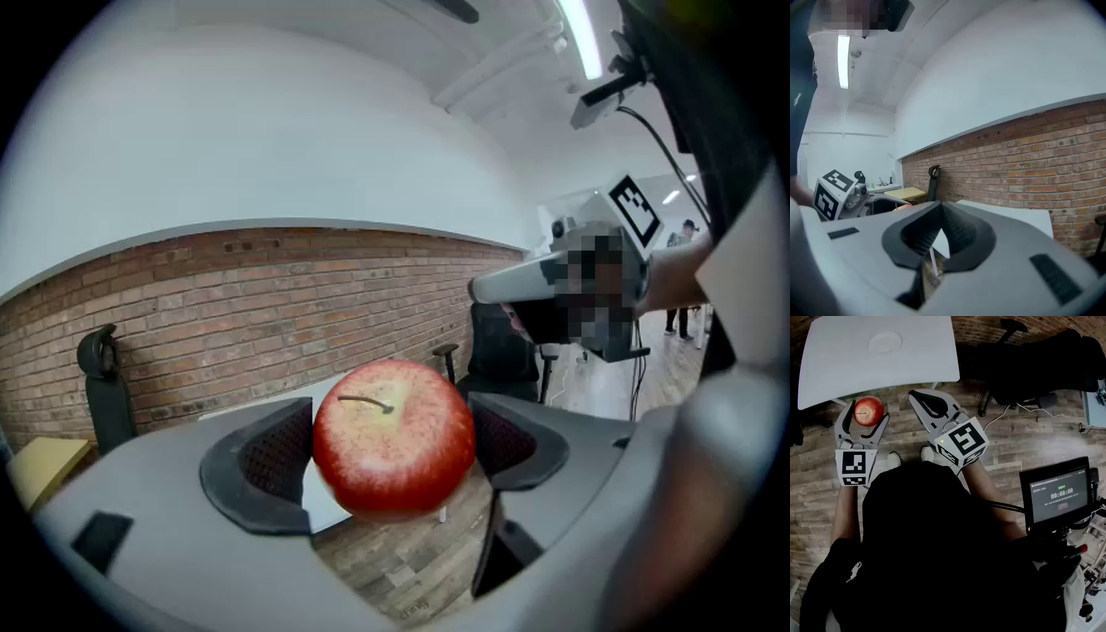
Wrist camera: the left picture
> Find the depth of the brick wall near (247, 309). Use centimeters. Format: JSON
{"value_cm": 59.6}
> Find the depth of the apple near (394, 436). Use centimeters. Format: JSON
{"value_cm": 6.1}
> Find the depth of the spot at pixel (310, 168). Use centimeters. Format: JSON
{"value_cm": 58.8}
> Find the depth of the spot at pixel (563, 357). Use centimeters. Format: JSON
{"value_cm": 154.5}
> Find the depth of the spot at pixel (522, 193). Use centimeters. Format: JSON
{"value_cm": 223.2}
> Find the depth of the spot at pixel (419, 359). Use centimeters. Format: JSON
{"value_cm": 109.5}
